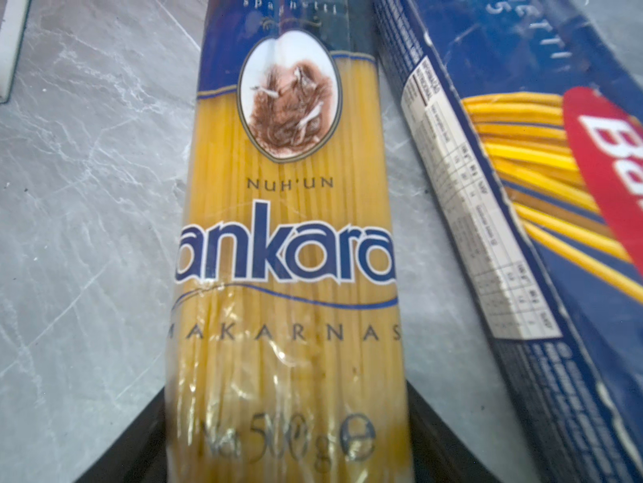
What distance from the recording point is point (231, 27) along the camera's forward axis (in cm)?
10.2

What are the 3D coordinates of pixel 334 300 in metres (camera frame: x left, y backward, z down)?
(-0.003, -0.071, 0.014)

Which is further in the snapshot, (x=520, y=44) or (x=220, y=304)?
(x=520, y=44)

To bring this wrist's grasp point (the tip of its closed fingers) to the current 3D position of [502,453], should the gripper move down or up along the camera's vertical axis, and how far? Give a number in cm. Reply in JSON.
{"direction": "down", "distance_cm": 1.9}

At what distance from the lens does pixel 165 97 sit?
0.436 ft

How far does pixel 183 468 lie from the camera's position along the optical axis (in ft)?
0.190

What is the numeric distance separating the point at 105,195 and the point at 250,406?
115 mm

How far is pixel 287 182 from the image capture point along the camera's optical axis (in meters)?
0.081

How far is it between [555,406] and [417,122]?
3.88 inches

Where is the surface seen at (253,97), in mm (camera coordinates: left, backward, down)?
(24, -91, -47)

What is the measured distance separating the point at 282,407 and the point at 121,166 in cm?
12.6

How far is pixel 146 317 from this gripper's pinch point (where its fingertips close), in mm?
65

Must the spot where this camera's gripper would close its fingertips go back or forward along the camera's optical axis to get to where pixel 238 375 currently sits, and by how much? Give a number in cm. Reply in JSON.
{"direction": "back", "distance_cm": 3.3}

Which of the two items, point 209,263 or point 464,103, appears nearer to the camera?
point 209,263

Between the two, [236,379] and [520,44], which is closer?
[236,379]

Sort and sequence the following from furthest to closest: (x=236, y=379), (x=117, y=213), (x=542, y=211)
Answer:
(x=117, y=213) > (x=542, y=211) > (x=236, y=379)

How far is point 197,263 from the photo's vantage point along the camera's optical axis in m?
0.070

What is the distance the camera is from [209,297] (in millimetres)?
67

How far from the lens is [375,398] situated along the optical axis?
68mm

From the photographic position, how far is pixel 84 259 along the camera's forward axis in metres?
0.107

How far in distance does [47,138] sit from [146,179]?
6.0 cm

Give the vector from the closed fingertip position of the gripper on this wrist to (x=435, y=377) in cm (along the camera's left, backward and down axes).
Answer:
(-5.1, -1.1, -0.2)

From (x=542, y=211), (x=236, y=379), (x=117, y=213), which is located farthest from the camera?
(x=117, y=213)

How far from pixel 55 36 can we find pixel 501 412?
0.913 feet

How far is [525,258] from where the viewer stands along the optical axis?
0.087 meters

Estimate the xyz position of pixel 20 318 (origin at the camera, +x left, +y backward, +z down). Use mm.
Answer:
(124, -99, 30)

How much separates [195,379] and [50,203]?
0.119 m
